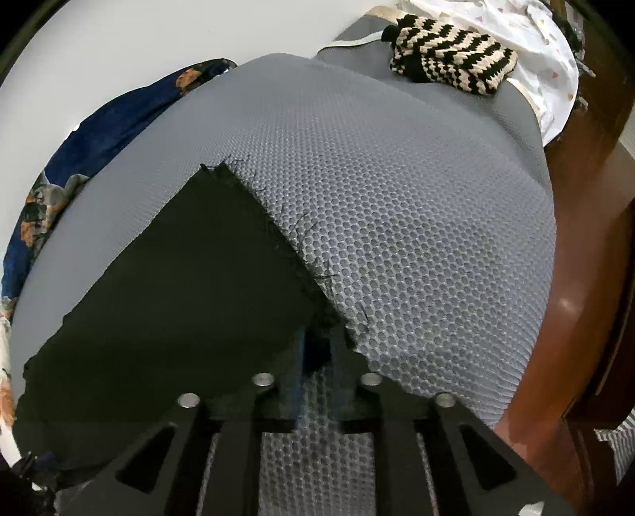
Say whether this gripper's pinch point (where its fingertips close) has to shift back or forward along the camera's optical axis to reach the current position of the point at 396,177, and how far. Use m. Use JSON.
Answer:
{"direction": "forward", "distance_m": 0.024}

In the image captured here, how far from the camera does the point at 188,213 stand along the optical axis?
0.175 meters

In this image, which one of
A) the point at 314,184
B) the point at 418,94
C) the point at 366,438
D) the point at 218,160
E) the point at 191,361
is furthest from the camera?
the point at 418,94

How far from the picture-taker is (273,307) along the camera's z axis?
0.425 feet

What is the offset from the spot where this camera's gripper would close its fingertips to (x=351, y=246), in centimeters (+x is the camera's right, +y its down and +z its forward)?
(1.9, -5.0, 1.0)

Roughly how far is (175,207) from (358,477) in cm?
23.5

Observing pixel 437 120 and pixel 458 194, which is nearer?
pixel 458 194

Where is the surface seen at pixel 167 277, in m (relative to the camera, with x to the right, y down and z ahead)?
(-0.108, 0.006, 0.154)

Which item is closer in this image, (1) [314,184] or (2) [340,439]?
(2) [340,439]

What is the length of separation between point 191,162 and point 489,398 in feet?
1.035

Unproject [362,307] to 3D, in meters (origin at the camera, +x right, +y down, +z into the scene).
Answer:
(0.024, 0.020, 0.125)

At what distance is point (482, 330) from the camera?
0.353 ft

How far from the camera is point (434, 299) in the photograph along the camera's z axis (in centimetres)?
11.9

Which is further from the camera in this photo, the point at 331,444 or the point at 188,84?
the point at 188,84

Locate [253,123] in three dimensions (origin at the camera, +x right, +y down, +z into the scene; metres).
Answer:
(-0.068, -0.157, 0.223)

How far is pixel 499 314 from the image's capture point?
0.108 m

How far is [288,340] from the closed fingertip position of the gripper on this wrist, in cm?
1.7

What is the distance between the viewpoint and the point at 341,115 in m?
0.196

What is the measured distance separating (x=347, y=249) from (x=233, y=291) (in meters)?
0.070

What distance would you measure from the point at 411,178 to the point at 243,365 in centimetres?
15.7

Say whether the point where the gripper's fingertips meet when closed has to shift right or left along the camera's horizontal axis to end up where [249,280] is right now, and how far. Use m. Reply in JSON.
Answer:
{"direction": "left", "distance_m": 0.040}

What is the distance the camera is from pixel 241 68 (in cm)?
34.8

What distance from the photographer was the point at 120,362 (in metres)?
0.134

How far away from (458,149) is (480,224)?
0.071 m

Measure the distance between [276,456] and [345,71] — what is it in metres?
0.399

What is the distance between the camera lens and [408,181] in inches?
5.92

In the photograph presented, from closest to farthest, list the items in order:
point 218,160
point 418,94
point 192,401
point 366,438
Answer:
point 192,401, point 366,438, point 218,160, point 418,94
